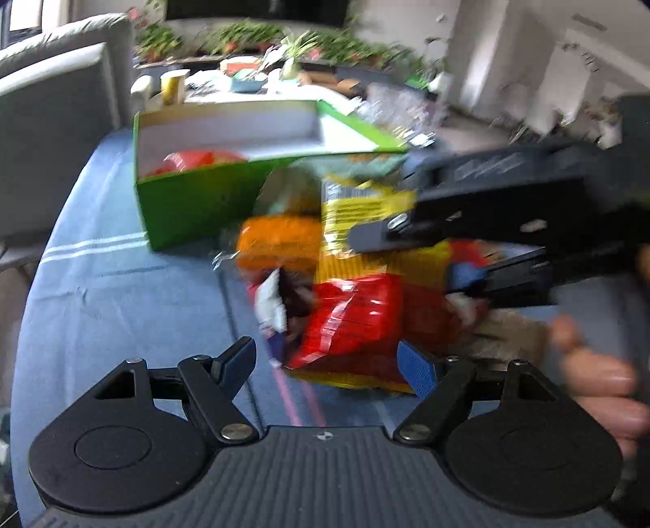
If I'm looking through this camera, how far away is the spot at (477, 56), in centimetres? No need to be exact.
309 cm
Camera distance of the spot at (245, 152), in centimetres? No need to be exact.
39 cm
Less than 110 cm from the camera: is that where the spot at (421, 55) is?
No
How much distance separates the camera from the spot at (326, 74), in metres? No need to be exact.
2.27 m
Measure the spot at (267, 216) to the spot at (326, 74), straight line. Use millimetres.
2646 mm
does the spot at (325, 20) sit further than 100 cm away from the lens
Yes
